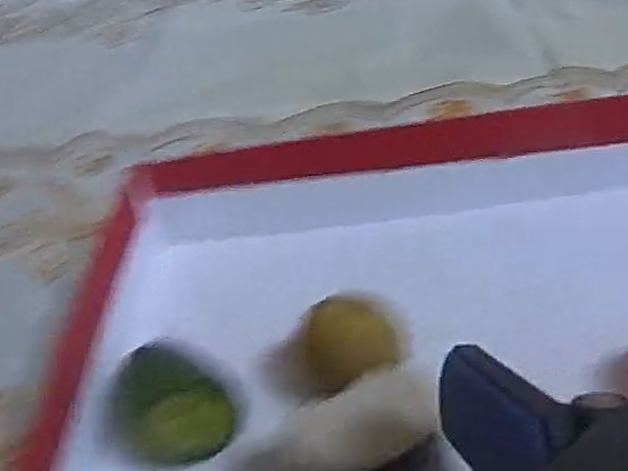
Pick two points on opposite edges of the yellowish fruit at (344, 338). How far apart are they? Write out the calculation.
Physical size ≈ 2.8 cm
Edge pixels: (298, 360), (394, 316)
Size in pixels = √((394 - 298)² + (360 - 316)²) = 106 px
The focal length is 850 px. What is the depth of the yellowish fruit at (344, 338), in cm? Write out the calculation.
Depth = focal length · physical size / size in pixels = 850 · 2.8 / 106 = 22.5 cm
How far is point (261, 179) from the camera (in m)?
0.291
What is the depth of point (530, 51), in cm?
38.1
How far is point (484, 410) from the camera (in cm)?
12.3
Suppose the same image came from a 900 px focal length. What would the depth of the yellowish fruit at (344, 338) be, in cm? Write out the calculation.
Depth = focal length · physical size / size in pixels = 900 · 2.8 / 106 = 23.8 cm
